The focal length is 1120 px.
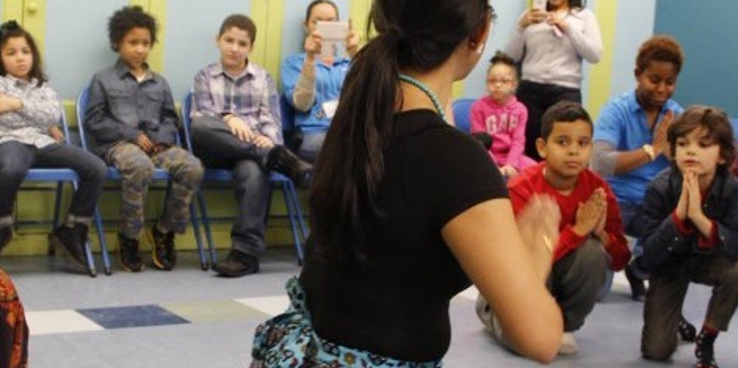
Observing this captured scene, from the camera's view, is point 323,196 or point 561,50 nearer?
point 323,196

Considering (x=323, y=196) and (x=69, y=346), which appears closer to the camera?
(x=323, y=196)

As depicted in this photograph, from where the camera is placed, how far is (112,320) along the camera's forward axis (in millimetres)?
3738

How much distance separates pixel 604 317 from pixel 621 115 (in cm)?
82

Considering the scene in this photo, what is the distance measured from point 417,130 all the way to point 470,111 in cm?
411

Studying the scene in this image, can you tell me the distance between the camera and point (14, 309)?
2639mm

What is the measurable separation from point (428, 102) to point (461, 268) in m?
0.24

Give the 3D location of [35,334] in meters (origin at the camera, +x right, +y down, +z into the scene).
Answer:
(-1.04, 0.47, 3.48)

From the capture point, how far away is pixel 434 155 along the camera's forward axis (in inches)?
59.4

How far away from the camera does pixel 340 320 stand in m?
1.57

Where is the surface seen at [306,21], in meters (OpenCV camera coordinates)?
(-0.31, -0.80, 5.48)

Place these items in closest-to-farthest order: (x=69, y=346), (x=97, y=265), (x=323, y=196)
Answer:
(x=323, y=196) → (x=69, y=346) → (x=97, y=265)

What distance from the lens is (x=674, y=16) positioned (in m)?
7.11

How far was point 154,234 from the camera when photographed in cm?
487

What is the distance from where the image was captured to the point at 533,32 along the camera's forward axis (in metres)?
6.03

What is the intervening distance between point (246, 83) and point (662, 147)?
189cm

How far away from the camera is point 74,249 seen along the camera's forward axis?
457cm

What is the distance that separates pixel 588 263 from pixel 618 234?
0.62 ft

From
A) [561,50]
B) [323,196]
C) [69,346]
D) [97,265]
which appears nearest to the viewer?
[323,196]

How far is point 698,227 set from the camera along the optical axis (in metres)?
3.59

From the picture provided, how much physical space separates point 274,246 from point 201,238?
0.66m

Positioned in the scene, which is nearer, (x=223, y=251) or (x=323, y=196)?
(x=323, y=196)

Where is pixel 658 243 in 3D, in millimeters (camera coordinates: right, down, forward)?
(928, 190, 3605)
